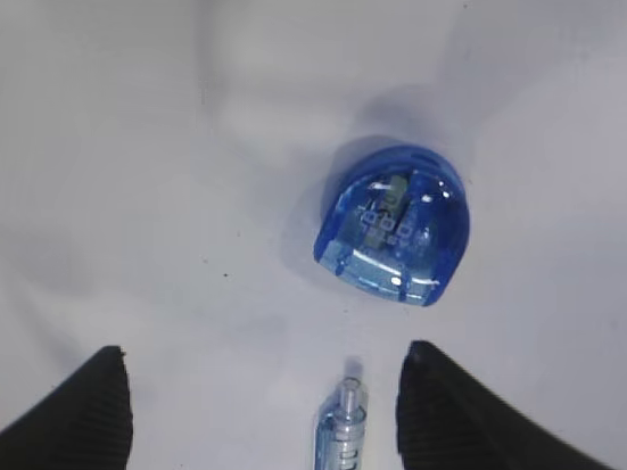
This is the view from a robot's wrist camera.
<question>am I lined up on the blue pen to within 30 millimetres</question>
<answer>Nope.</answer>
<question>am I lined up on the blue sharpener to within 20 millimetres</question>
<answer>Nope.</answer>
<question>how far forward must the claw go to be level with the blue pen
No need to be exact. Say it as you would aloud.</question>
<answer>Thirty-nine millimetres.</answer>
